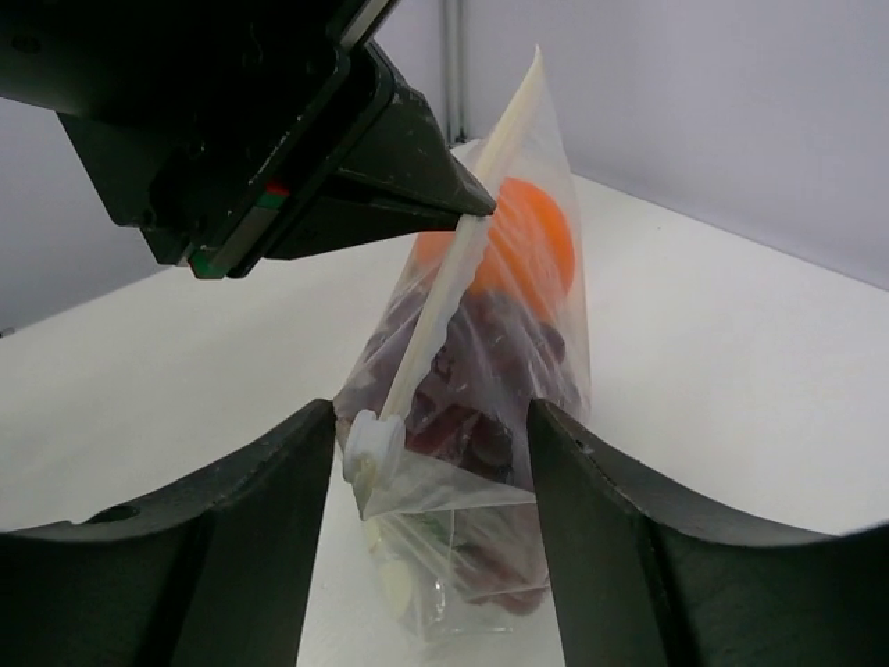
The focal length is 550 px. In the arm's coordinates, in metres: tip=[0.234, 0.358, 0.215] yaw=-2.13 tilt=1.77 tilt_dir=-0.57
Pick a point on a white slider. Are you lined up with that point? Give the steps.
White slider: at (374, 448)
Spot straight below the gripper: below the image
Offset right in the image: about -0.012 m
Offset up in the image: about -0.025 m (measured in the arm's xy plane; from this camera angle, the point appears above the landing spot)
Image right, in the arm's axes = (cos(yaw), sin(yaw)) = (cos(-2.13), sin(-2.13)) = (-0.531, -0.848)
Image up, in the arm's axes = (-sin(yaw), cos(yaw)) = (0.848, -0.531)
Move = offset right * image right + offset up * image up = -0.012 * (-0.531, -0.848) + (-0.025) * (0.848, -0.531) = (-0.015, 0.023) m
Goal = tip + move = (0.234, 0.358) + (-0.015, 0.023) = (0.219, 0.381) m
Length of the move = sqrt((-0.015)^2 + 0.023^2) = 0.027 m
Lined up (within 0.02 m)? 0.027 >= 0.02, so no
